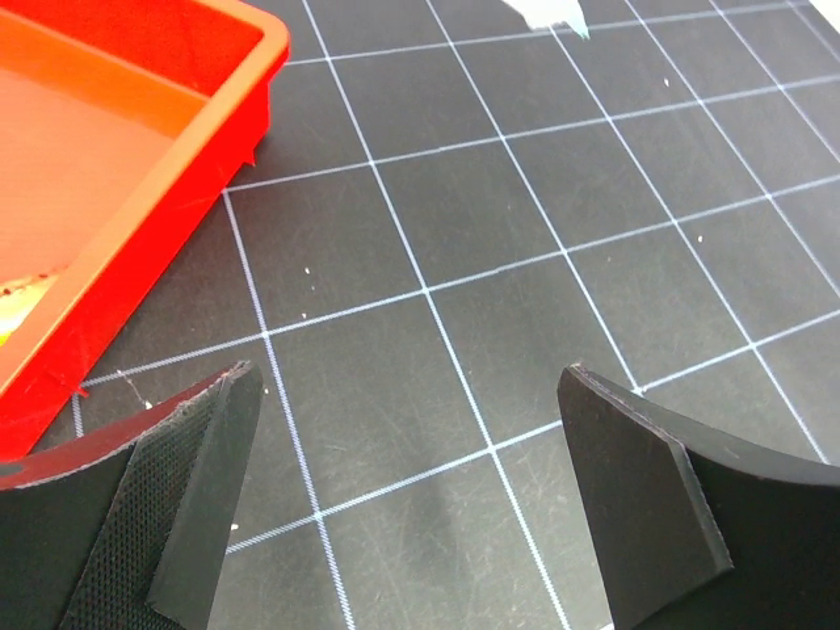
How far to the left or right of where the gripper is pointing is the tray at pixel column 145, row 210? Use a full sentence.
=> Taken left-right from the claw, the tray at pixel column 145, row 210 is located 124 mm left.
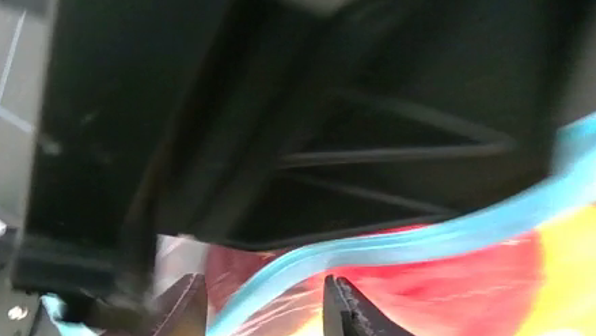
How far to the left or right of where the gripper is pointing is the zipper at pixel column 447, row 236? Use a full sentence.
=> Taken left-right from the claw, the zipper at pixel column 447, row 236 is located 41 mm right.
